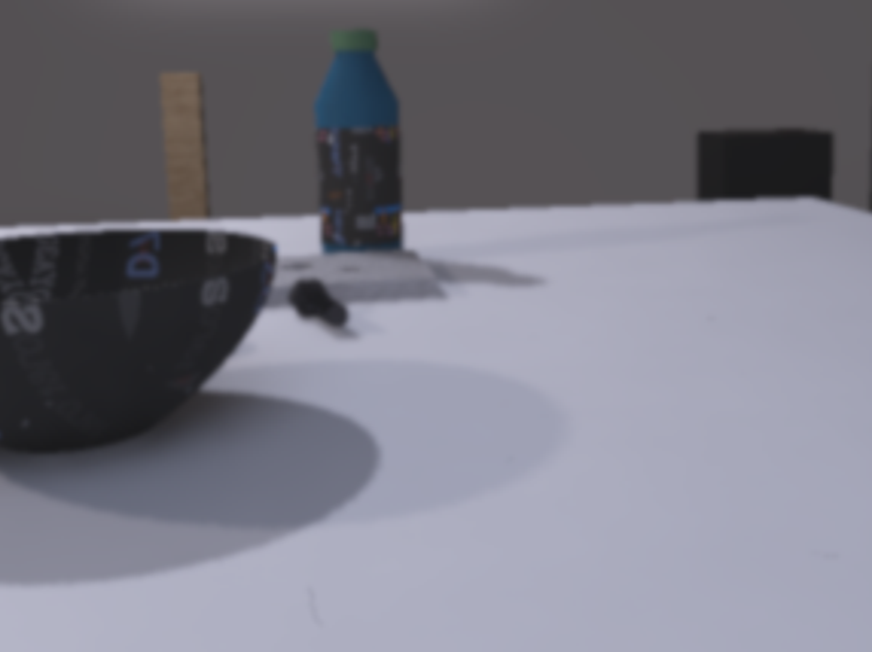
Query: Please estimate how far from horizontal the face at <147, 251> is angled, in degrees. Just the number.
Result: 76
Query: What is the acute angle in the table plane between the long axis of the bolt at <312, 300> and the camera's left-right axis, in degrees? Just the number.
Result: 67
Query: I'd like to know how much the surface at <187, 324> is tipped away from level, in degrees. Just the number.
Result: 69
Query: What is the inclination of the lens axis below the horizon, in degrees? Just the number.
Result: 14
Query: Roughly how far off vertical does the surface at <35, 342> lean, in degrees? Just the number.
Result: 19
